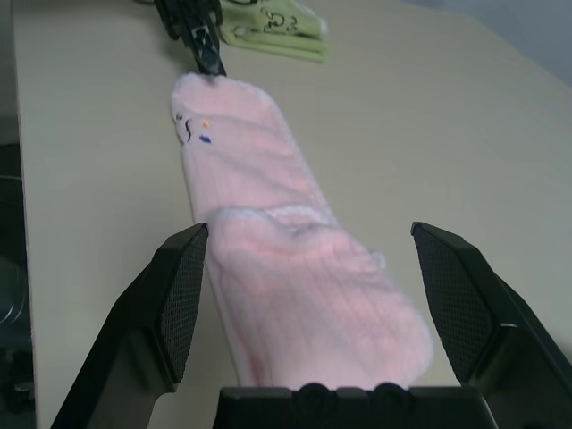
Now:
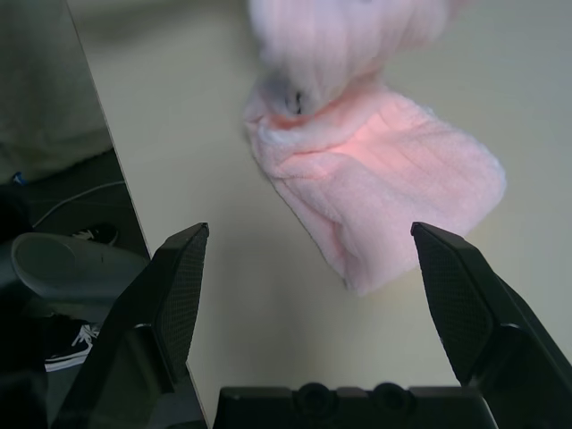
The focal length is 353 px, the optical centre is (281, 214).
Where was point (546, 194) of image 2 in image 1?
hidden
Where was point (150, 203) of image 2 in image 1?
[61, 281]
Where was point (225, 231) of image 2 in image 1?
hidden
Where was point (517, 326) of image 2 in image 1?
on the gripper
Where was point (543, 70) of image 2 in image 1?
[467, 223]
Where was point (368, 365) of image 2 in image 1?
out of view
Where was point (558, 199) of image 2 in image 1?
hidden
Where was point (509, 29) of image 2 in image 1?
[445, 176]
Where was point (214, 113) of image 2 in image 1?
[162, 186]
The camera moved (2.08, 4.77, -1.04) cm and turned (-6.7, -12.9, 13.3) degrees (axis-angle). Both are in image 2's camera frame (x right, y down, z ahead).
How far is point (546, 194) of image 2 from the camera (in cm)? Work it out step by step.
Match in image 1: hidden, so can't triangulate
Depth by eye ≈ 25.0 cm
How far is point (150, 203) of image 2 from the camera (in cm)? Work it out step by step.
Match in image 1: (61, 281)
Lens distortion: small
Corrected for the turn = (61, 281) rotated by (6.7, 12.9, -13.3) degrees = (176, 269)
Shift in y = 269 − 203 = 66 px
Pixels from centre = 269 − 214 = 55 px
Depth = (focal length × move down − pixels from centre × move ahead) ÷ shift = (353 × 4.77 − 55 × (-1.04)) ÷ 66 = (1683.81 − (-57.2)) ÷ 66 = 1741.01 ÷ 66 = 26.4 cm
